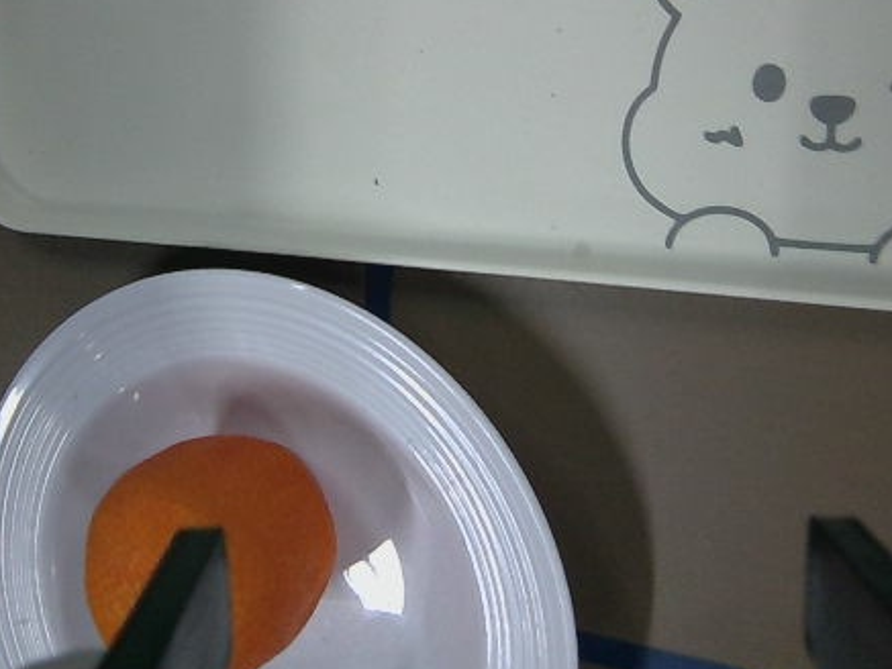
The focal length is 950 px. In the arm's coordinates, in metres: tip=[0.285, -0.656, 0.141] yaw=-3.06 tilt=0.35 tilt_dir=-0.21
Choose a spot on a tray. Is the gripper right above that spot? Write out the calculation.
Tray: pixel (688, 1)
Going straight down, the gripper lands at: (632, 379)
Error right in the image ≈ 0.019 m
Error up in the image ≈ 0.112 m
Image right, in the arm's axes = (cos(yaw), sin(yaw)) = (cos(-3.06), sin(-3.06)) = (-0.997, -0.082)
Image up, in the arm's axes = (-sin(yaw), cos(yaw)) = (0.082, -0.997)
Move = error right · image right + error up · image up = 0.019 · (-0.997, -0.082) + 0.112 · (0.082, -0.997) = (-0.010, -0.113) m
Goal = tip + move = (0.285, -0.656) + (-0.010, -0.113) = (0.275, -0.769) m
Distance to move = √((-0.010)² + (-0.113)²) = 0.113 m
Lined up (within 0.02 m)? 0.113 ≥ 0.02, so no
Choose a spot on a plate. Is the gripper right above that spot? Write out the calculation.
Plate: pixel (448, 592)
Going straight down, the gripper lands at: (632, 379)
Error right in the image ≈ -0.058 m
Error up in the image ≈ -0.071 m
Image right, in the arm's axes = (cos(yaw), sin(yaw)) = (cos(-3.06), sin(-3.06)) = (-0.997, -0.082)
Image up, in the arm's axes = (-sin(yaw), cos(yaw)) = (0.082, -0.997)
Move = error right · image right + error up · image up = -0.058 · (-0.997, -0.082) + (-0.071) · (0.082, -0.997) = (0.052, 0.076) m
Goal = tip + move = (0.285, -0.656) + (0.052, 0.076) = (0.337, -0.580) m
Distance to move = √(0.052² + 0.076²) = 0.092 m
Lined up (within 0.02 m)? 0.092 ≥ 0.02, so no
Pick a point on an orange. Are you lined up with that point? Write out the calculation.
Orange: pixel (239, 484)
Going straight down, the gripper lands at: (632, 379)
Error right in the image ≈ -0.110 m
Error up in the image ≈ -0.028 m
Image right, in the arm's axes = (cos(yaw), sin(yaw)) = (cos(-3.06), sin(-3.06)) = (-0.997, -0.082)
Image up, in the arm's axes = (-sin(yaw), cos(yaw)) = (0.082, -0.997)
Move = error right · image right + error up · image up = -0.110 · (-0.997, -0.082) + (-0.028) · (0.082, -0.997) = (0.107, 0.037) m
Goal = tip + move = (0.285, -0.656) + (0.107, 0.037) = (0.392, -0.619) m
Distance to move = √(0.107² + 0.037²) = 0.113 m
Lined up (within 0.02 m)? 0.113 ≥ 0.02, so no
